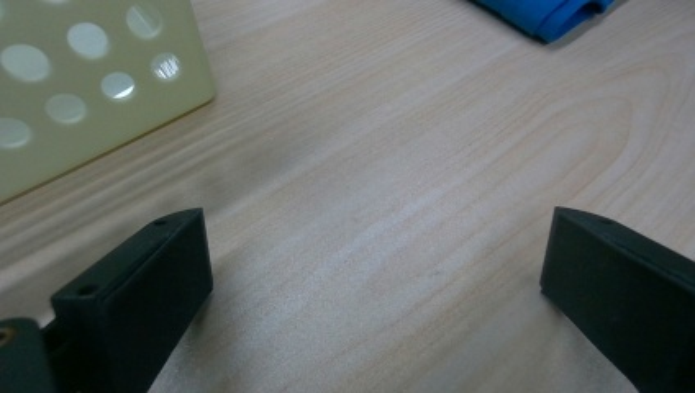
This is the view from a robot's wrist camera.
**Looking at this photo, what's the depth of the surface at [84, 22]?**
9.0 centimetres

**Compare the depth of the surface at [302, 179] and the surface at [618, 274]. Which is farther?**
the surface at [302, 179]

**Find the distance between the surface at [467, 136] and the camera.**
12.7 centimetres

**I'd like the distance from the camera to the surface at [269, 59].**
14.9 centimetres

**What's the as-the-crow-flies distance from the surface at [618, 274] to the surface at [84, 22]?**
13.5 centimetres

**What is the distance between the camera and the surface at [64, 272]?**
9.8 centimetres

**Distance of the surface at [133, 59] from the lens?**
10.4 centimetres

